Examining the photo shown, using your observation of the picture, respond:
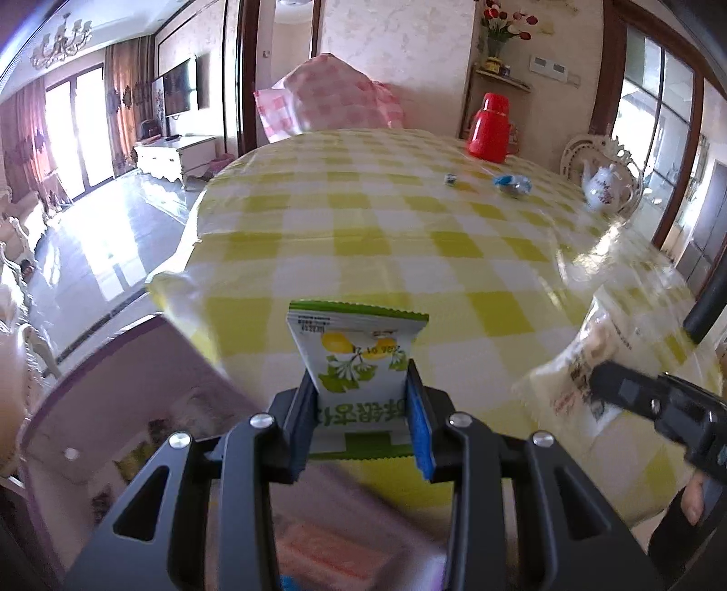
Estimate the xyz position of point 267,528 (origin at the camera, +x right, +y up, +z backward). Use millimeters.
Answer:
(-22, -52, -45)

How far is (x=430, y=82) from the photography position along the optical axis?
1.146 m

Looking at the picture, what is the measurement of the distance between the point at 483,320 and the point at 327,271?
0.487 ft

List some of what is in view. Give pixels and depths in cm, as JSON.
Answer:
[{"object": "green-and-white snack packet", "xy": [359, 363], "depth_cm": 10.9}, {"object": "red flask", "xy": [490, 128], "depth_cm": 70.0}, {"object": "blue wrapper", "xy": [512, 184], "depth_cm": 49.2}, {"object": "tablecloth", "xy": [454, 237], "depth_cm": 33.4}, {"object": "checked table", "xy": [409, 227], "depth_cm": 33.9}]

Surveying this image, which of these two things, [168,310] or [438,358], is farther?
[168,310]

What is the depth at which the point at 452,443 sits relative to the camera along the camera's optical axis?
0.236 feet

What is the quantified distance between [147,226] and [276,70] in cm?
187.4

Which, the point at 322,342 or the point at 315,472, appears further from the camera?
the point at 315,472

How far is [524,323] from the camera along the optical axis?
231 mm

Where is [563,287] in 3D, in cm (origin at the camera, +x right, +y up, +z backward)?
(25.0, 1.4, -28.3)

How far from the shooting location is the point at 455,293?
0.252 m

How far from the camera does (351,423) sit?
0.105m

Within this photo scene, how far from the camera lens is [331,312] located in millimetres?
111

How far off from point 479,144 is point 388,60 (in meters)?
0.992

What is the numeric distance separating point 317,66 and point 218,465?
1.522 metres

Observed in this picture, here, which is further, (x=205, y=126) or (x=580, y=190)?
(x=205, y=126)

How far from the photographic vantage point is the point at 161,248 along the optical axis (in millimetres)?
1624

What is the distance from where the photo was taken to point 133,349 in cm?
19.6
